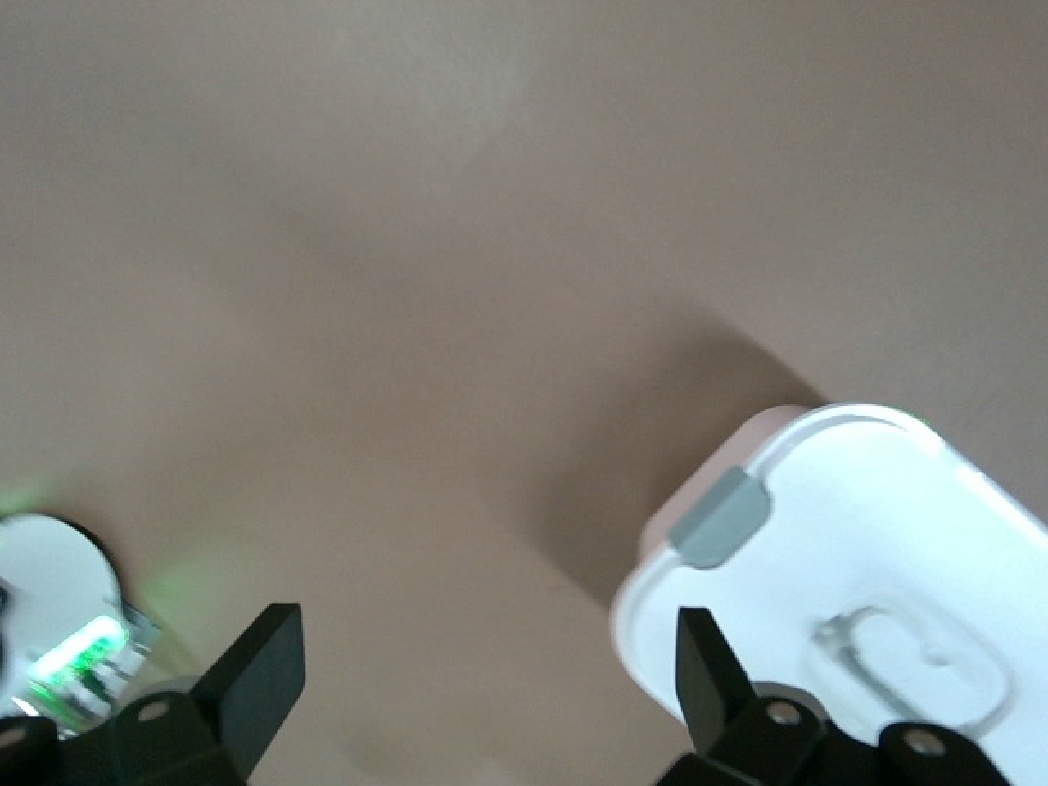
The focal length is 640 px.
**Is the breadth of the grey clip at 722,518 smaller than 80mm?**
Yes

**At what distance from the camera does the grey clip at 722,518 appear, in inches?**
Looks like 14.9in.

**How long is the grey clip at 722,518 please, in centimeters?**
About 6.9cm, I think.

